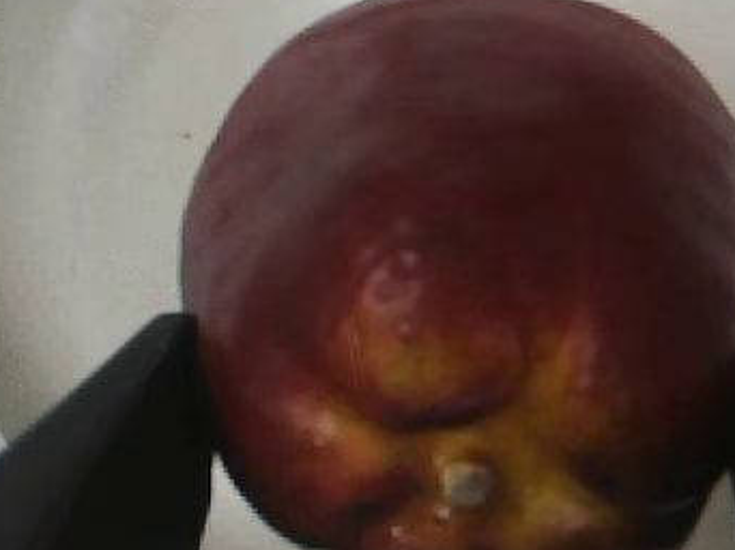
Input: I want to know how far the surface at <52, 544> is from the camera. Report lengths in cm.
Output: 7.9 centimetres
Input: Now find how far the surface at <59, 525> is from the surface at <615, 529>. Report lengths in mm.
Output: 49 millimetres
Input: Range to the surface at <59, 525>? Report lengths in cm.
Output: 8.1 centimetres
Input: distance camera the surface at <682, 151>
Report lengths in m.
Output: 0.110 metres
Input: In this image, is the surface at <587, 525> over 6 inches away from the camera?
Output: Nope
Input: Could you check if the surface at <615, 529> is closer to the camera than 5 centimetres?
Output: Nope
